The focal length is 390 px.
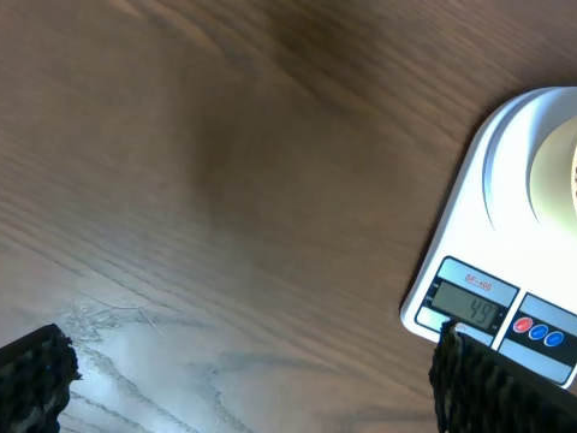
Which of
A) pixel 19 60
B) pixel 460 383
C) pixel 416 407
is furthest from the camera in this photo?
pixel 416 407

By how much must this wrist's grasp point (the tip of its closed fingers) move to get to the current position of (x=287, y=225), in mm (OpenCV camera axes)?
(8, -27, 191)

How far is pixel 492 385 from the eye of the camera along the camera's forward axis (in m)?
0.08

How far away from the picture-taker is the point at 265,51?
283 mm

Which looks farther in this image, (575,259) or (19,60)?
(575,259)

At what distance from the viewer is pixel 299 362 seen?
0.29 m

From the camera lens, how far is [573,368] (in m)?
0.32

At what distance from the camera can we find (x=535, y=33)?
33.6 cm

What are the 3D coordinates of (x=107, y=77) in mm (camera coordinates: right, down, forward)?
(-124, -96, 258)

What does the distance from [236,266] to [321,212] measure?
74mm

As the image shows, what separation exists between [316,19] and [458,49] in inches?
4.62

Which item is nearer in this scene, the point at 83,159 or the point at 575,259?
the point at 83,159

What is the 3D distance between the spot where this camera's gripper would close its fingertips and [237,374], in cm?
19.9

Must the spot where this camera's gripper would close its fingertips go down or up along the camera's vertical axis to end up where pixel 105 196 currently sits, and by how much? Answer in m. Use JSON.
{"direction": "up", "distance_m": 0.047}

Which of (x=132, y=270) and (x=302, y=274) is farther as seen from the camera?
(x=302, y=274)

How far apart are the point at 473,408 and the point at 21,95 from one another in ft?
0.97

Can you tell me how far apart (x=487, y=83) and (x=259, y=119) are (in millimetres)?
189

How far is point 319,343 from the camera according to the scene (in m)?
0.29

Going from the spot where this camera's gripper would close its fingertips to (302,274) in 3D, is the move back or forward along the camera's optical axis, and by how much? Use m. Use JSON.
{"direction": "forward", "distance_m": 0.192}

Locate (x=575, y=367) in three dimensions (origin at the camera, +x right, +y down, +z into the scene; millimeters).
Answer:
(221, 117, 318)

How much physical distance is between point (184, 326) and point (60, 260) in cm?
9.5

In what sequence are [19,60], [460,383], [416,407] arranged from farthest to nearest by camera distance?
[416,407]
[19,60]
[460,383]

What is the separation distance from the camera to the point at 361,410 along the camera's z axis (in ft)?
0.97

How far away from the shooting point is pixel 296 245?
286 millimetres

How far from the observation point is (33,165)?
0.25m

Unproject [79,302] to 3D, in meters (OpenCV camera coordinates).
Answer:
(-0.141, 0.058, 0.252)

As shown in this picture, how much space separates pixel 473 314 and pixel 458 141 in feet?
0.44
